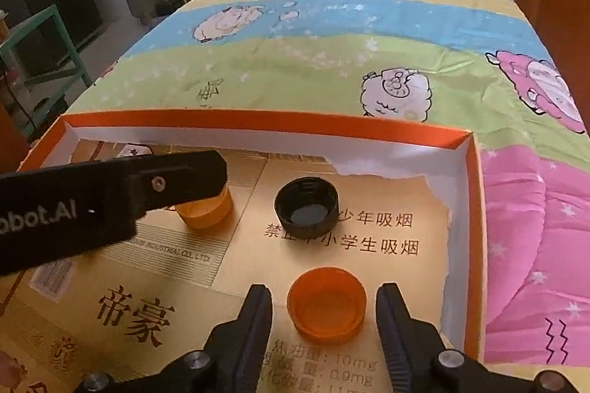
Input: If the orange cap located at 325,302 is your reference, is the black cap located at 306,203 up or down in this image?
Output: Up
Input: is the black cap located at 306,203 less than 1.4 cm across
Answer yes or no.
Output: No
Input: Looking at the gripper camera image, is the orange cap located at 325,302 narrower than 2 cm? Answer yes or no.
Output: No
